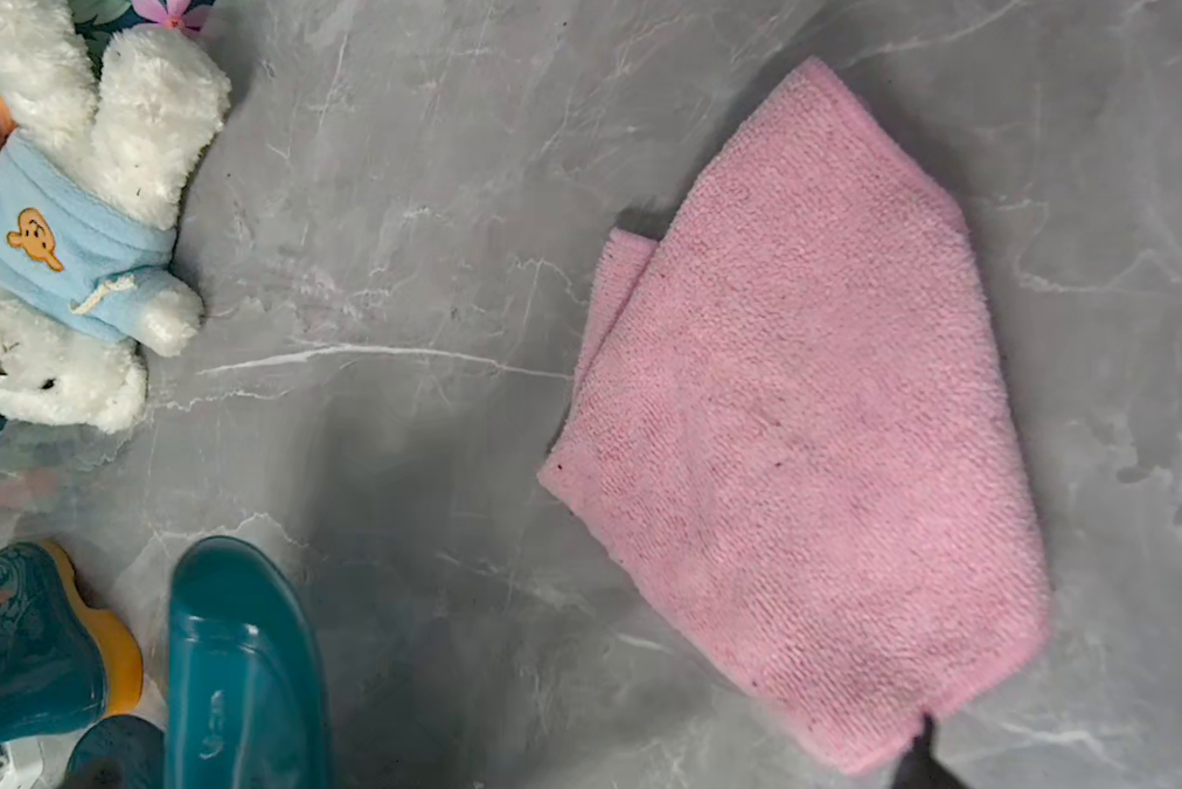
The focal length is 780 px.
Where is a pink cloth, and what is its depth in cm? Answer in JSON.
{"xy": [788, 464], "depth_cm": 25.6}
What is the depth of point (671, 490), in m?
0.281
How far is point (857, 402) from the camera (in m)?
0.246
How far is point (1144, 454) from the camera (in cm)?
21.6
